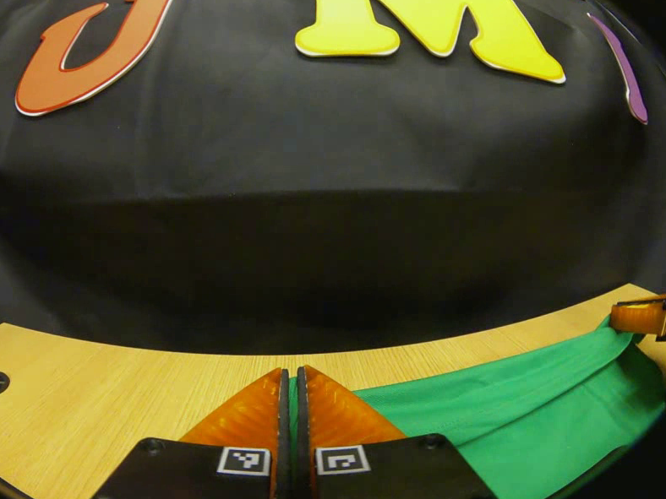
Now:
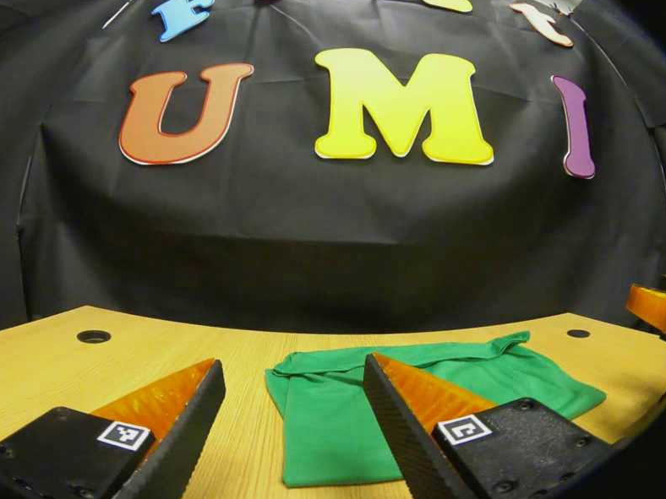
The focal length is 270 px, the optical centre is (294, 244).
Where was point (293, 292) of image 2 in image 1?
[282, 290]
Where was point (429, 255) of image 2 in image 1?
[502, 213]
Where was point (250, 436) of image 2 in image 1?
out of view
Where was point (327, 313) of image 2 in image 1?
[343, 318]
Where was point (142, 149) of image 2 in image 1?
[38, 97]
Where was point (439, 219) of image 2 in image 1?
[513, 154]
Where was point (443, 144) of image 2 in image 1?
[499, 48]
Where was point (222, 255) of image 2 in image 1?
[152, 236]
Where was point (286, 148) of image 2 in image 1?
[246, 50]
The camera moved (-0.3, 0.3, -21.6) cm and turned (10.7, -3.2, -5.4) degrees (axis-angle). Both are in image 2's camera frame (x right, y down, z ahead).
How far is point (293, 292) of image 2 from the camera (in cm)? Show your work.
Match in image 1: (282, 290)
Lens distortion: too large to triangulate
Estimated depth ≈ 46.4 cm
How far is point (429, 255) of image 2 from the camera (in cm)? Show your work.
Match in image 1: (502, 213)
Lens distortion: too large to triangulate
Estimated depth ≈ 42.5 cm
